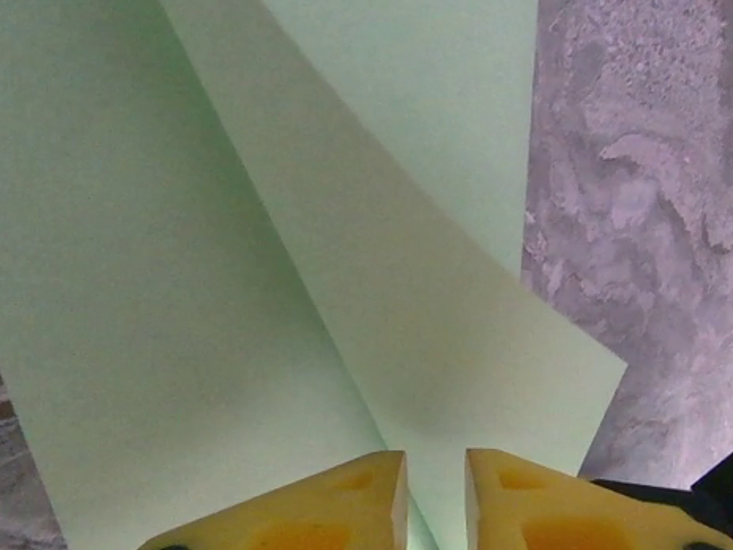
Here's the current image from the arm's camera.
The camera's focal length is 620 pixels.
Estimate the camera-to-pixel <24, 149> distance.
7.1cm.

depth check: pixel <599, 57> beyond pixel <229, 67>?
Yep.

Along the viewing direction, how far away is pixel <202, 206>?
8.5cm.

